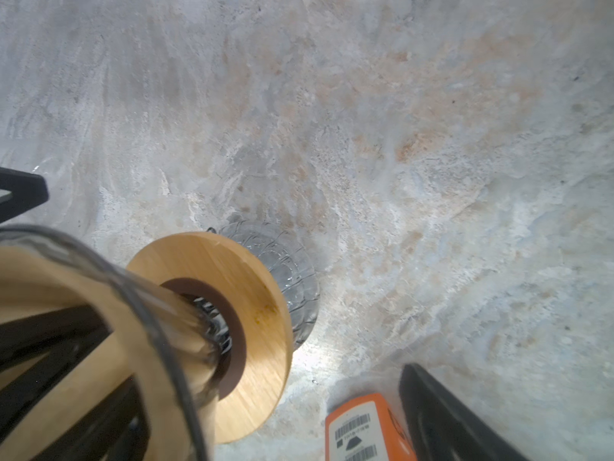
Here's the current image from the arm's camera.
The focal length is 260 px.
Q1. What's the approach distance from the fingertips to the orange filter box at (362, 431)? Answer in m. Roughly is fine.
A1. about 0.04 m

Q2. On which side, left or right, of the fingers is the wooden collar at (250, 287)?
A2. left

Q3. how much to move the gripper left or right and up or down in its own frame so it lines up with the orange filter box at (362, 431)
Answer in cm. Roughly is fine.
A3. right 6 cm, down 11 cm

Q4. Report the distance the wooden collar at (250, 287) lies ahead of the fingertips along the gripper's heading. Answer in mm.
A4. about 32 mm

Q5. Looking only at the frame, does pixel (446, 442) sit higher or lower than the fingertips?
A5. lower

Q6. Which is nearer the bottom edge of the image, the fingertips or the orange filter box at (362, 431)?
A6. the orange filter box at (362, 431)

